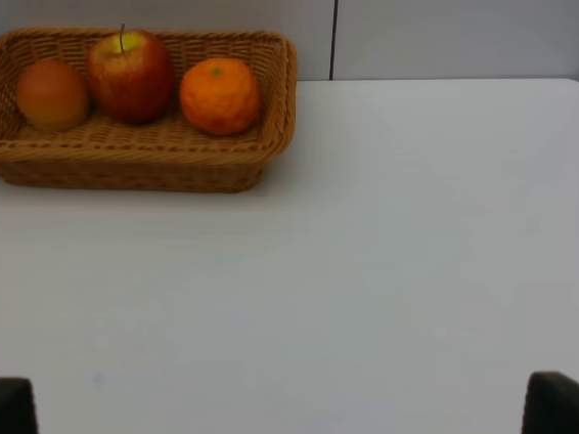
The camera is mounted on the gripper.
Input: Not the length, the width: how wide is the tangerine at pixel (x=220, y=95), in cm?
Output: About 7.5 centimeters
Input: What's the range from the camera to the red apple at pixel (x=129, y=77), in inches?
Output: About 22.4 inches
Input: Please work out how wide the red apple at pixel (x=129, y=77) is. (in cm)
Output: About 7.9 centimeters
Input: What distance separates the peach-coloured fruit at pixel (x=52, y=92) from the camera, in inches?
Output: About 22.9 inches
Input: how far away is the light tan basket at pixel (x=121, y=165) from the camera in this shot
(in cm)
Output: About 52.4 centimeters
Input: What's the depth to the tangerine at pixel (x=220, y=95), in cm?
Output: About 56.7 centimeters
